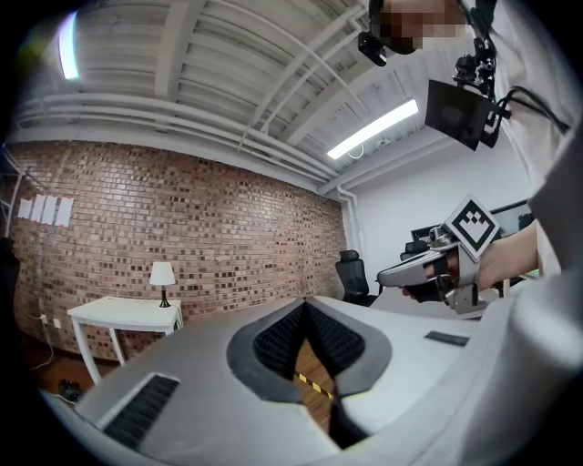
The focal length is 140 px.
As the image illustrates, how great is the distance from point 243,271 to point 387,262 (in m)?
2.279

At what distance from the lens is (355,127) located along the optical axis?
162.9 cm

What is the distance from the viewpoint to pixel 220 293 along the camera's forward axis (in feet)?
4.054

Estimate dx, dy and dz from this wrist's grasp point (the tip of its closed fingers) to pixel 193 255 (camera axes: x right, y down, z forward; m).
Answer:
(-1.014, 0.193, 1.040)

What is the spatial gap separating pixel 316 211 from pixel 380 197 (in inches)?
48.14

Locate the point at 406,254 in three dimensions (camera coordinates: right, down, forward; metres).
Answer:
(1.583, 0.351, 1.663)

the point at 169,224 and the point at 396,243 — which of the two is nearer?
the point at 169,224

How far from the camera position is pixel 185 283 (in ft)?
3.429

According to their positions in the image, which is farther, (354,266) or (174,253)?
(354,266)

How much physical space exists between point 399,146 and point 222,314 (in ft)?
9.769

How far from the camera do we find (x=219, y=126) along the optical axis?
4.562 feet

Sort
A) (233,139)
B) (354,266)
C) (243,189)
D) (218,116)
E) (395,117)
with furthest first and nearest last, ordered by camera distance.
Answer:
(354,266), (243,189), (233,139), (218,116), (395,117)

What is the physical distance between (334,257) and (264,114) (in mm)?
2475

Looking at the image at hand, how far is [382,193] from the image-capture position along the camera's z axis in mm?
2249

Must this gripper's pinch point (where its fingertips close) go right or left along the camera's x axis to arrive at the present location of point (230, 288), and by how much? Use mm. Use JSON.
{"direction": "left", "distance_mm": 703}

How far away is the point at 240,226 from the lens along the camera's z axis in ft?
5.006

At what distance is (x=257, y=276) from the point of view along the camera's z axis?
1528 mm

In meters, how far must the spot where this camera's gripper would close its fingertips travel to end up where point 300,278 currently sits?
1.905

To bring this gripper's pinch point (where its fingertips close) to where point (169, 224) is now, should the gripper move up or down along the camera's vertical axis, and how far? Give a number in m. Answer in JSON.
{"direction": "up", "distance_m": 0.109}

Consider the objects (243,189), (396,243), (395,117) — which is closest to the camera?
(395,117)

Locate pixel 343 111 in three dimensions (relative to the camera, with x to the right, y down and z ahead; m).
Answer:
(0.598, -1.513, 1.377)

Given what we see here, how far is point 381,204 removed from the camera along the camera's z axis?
226.0cm

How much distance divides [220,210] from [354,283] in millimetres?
1881

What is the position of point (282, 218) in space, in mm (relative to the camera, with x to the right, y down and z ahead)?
(-196, -160, 1930)

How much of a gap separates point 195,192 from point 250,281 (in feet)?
3.779

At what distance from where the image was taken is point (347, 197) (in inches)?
101.33

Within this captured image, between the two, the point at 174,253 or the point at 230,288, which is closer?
the point at 174,253
